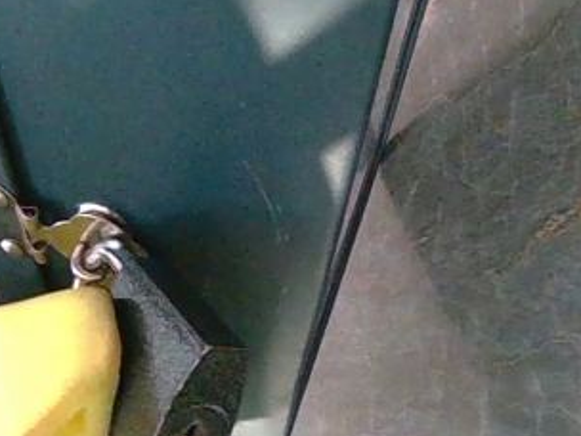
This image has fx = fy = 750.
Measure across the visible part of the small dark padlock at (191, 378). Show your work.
True size ≈ 2.0 cm
Endpoints: (120, 381), (244, 377)
Apparent size = √((244 − 120)² + (381 − 377)²) = 124 px
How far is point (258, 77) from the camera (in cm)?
9.4
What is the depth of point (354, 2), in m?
0.08
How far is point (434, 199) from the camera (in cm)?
23.3
